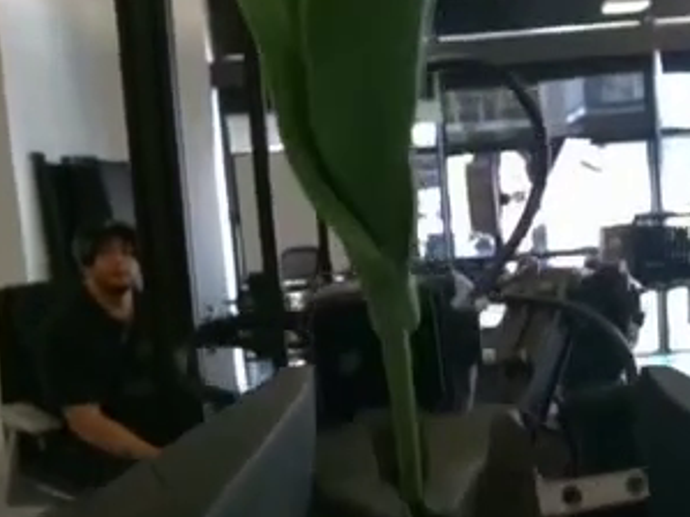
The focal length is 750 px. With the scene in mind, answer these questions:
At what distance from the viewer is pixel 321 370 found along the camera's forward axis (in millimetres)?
240

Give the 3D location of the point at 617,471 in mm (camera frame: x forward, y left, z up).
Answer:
(214, -81, -64)

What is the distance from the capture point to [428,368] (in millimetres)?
237

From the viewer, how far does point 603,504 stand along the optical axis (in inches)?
8.21

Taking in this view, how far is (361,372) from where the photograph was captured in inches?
9.43

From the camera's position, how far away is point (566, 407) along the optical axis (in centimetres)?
22.3

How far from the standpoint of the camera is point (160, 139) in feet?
2.009

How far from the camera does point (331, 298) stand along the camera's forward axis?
24.2 centimetres

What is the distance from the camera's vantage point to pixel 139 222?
2.030 ft

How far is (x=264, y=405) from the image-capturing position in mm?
91
